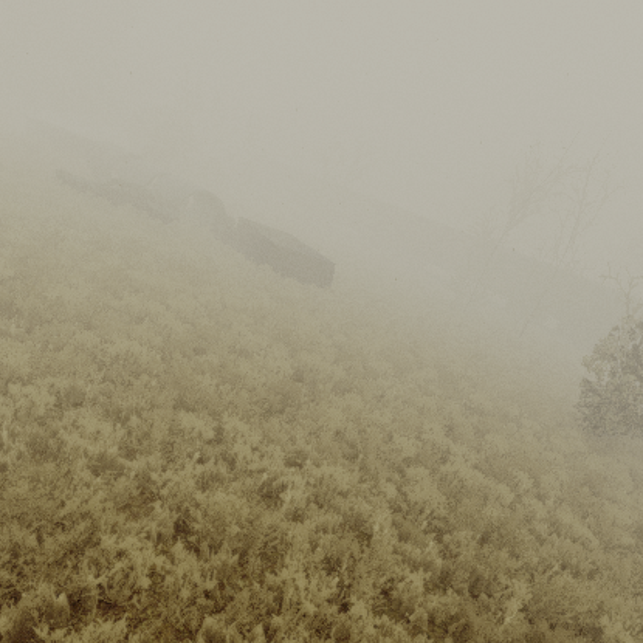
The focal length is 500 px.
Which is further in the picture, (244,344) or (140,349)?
(244,344)

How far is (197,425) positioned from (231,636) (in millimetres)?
3038

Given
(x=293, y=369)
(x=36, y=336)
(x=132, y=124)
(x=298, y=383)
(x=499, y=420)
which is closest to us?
(x=36, y=336)

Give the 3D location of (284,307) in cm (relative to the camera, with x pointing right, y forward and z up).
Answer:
(-104, 1510, 35)

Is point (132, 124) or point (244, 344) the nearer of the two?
point (244, 344)

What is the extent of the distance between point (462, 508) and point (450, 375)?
7.36 meters

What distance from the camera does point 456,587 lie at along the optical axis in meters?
5.83

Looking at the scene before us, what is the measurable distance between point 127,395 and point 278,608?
4.09 m

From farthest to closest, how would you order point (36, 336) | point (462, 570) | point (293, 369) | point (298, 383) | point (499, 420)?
point (499, 420) → point (293, 369) → point (298, 383) → point (36, 336) → point (462, 570)

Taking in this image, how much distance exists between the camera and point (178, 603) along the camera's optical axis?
14.6 feet

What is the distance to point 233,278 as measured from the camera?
693 inches

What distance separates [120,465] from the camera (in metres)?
6.04

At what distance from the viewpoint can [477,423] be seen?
38.0 ft

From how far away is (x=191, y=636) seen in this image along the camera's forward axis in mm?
4337

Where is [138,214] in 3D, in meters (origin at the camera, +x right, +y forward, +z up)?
(-7.43, 21.95, 4.30)

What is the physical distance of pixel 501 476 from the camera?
29.6ft

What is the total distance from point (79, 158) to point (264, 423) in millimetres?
30421

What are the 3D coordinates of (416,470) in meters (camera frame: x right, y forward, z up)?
(1.57, 7.86, -2.46)

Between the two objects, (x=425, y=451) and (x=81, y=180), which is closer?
(x=425, y=451)

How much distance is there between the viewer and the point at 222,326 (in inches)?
493
